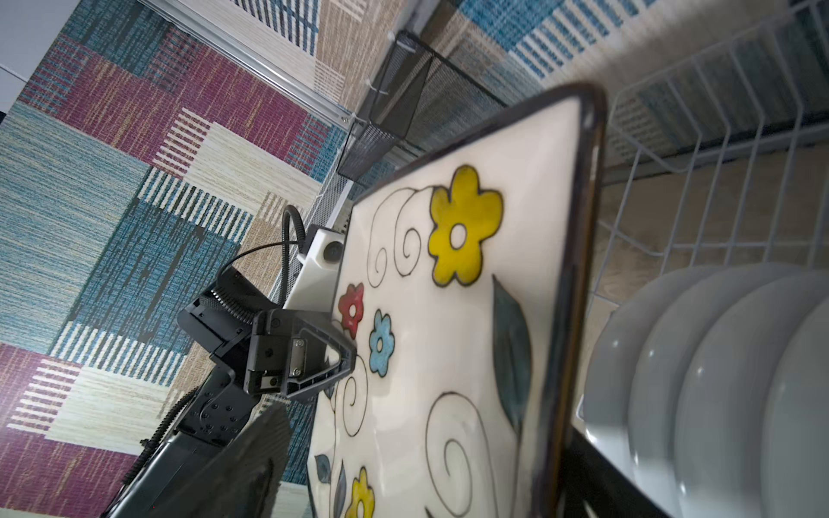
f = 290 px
Q1. quick check: the round plate at pixel <721, 409> left or right of the tool tip
A1. right

Q2. Should you shift left or right to be lined up with the square flowered plate at pixel <441, 425>?
A2. right

Q3. Looking through the gripper camera, what's the vertical distance between the gripper's aim line and the square flowered plate at pixel <441, 425> in centimeters?
A3. down by 2.7 centimetres

